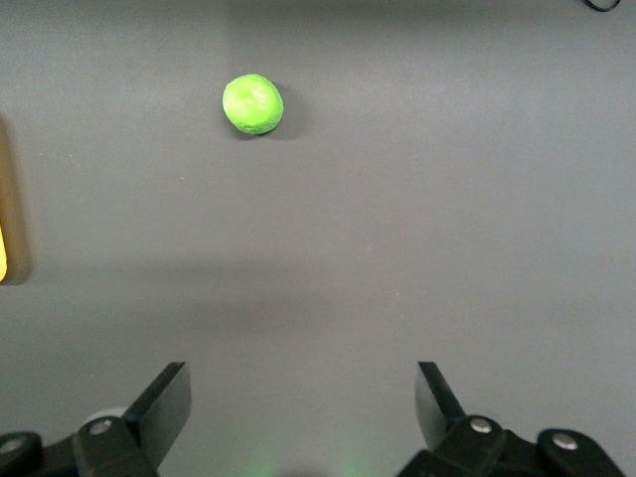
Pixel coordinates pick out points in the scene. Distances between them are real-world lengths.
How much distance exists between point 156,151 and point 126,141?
4.4 cm

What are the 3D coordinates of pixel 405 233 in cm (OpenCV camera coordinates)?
(12.6, -1.0, 56.8)

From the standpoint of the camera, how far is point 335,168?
0.548m

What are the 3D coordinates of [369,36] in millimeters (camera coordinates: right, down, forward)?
(65, -271, 507)

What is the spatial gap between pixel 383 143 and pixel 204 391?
19.12 inches

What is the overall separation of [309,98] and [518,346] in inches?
19.61

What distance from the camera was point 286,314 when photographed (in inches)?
23.63

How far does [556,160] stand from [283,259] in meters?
0.418

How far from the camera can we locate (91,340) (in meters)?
0.614

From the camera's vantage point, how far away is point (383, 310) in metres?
0.597

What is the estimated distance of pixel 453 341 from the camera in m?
0.608

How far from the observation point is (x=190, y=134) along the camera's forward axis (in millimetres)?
539

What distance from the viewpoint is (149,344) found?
61.4cm

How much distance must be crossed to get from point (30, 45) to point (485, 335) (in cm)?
77.7

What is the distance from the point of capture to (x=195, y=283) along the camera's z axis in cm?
59.0

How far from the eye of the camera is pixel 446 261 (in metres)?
0.578

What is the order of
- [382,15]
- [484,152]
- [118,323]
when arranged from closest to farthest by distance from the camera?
[382,15] < [484,152] < [118,323]

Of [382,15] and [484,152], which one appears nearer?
[382,15]

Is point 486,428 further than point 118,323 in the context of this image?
No

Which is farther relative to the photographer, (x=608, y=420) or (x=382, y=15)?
(x=608, y=420)

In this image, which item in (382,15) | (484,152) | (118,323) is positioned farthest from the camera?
(118,323)

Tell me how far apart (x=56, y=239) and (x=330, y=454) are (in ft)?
1.852

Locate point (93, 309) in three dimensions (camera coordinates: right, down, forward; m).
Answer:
(-0.357, 0.110, 0.601)
